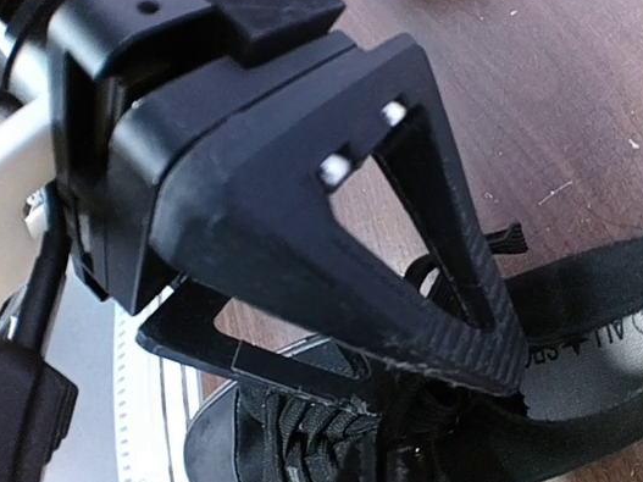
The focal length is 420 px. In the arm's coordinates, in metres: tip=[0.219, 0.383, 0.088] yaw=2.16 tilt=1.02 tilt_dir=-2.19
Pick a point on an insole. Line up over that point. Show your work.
Insole: at (577, 377)
Going straight down, the gripper lands at: (433, 451)
Offset right in the image ≈ 0.046 m
Offset up in the image ≈ 0.020 m
Image right, in the arm's axes = (cos(yaw), sin(yaw)) = (cos(2.16), sin(2.16)) = (-0.556, 0.831)
Image up, in the arm's axes = (-sin(yaw), cos(yaw)) = (-0.831, -0.556)
Move = offset right × image right + offset up × image up = 0.046 × (-0.556, 0.831) + 0.020 × (-0.831, -0.556) = (-0.042, 0.027) m
New position = tip + move = (0.219, 0.383) + (-0.042, 0.027) = (0.177, 0.410) m
Distance to move = √((-0.042)² + 0.027²) = 0.050 m
Lined up already (within 0.02 m)? 0.050 ≥ 0.02, so no
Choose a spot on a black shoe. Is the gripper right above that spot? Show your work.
Black shoe: at (639, 327)
Going straight down, the gripper lands at: (433, 451)
Offset right in the image ≈ 0.071 m
Offset up in the image ≈ 0.032 m
Image right, in the arm's axes = (cos(yaw), sin(yaw)) = (cos(2.16), sin(2.16)) = (-0.556, 0.831)
Image up, in the arm's axes = (-sin(yaw), cos(yaw)) = (-0.831, -0.556)
Move = offset right × image right + offset up × image up = 0.071 × (-0.556, 0.831) + 0.032 × (-0.831, -0.556) = (-0.066, 0.041) m
New position = tip + move = (0.219, 0.383) + (-0.066, 0.041) = (0.153, 0.424) m
Distance to move = √((-0.066)² + 0.041²) = 0.078 m
Lined up (within 0.02 m)? 0.078 ≥ 0.02, so no
